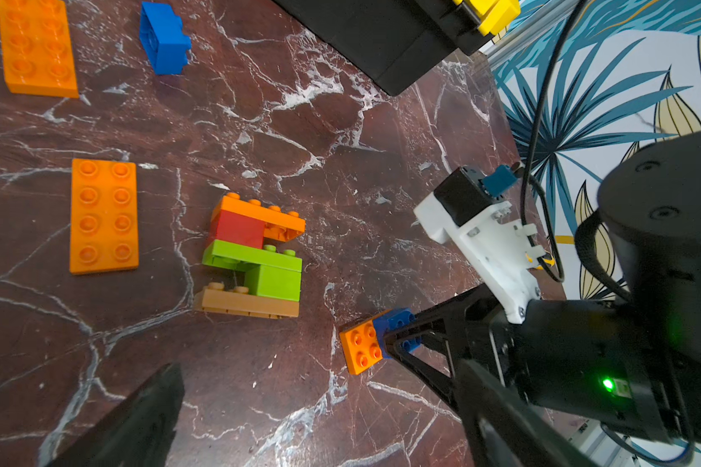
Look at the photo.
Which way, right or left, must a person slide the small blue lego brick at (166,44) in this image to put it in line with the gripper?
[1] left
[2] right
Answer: 2
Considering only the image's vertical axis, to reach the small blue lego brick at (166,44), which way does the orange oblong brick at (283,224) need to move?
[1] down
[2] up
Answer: 2
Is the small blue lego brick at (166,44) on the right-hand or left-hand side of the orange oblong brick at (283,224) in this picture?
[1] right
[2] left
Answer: 2
